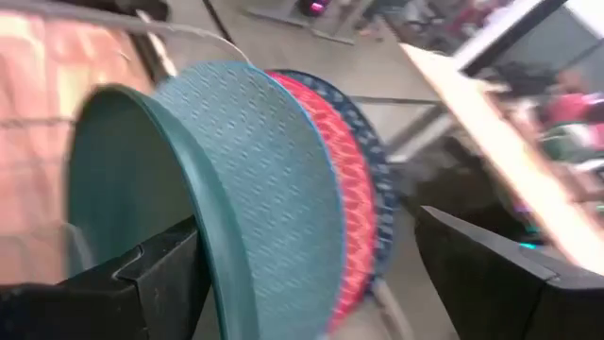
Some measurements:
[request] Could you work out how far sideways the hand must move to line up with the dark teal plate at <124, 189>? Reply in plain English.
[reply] 0.108 m left.
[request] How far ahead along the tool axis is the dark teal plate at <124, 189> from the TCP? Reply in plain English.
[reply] 0.057 m ahead.
